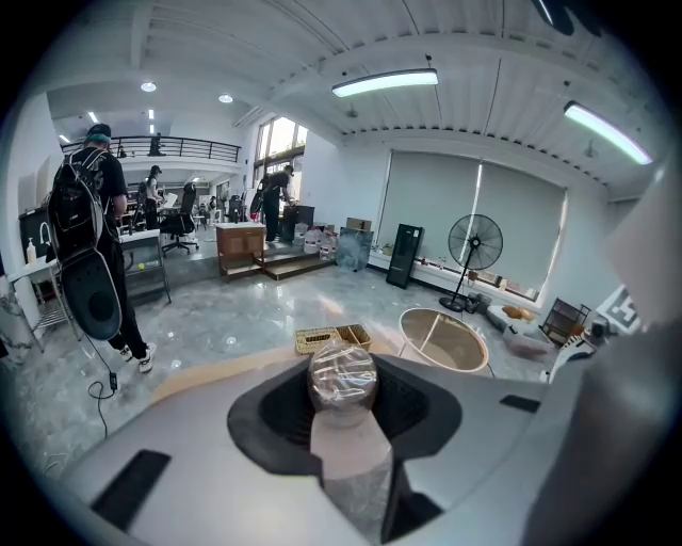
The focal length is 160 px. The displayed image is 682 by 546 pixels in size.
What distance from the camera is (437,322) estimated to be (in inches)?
46.74

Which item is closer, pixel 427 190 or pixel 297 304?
pixel 297 304

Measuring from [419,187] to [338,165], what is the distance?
6.844ft

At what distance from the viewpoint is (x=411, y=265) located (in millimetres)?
2651

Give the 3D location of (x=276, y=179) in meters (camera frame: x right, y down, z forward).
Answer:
(-1.364, -1.978, 2.944)

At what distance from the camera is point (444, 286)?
9.461 feet

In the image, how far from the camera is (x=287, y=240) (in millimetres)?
3865

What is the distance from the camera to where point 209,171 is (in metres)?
5.60

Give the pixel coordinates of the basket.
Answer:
[331,338]

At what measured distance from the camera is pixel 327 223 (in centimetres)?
419.2

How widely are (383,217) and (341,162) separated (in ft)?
5.90

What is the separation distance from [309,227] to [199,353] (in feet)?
11.17

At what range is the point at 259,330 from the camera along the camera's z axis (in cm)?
139.1

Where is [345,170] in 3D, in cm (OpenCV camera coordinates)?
(9.6, -258.9, 358.5)

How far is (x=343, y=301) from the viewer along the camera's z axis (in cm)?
215.8

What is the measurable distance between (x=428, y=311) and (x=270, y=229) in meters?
3.47

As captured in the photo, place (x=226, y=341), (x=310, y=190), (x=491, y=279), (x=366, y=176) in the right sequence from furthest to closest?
(x=310, y=190) → (x=366, y=176) → (x=491, y=279) → (x=226, y=341)

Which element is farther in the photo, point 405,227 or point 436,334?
point 405,227
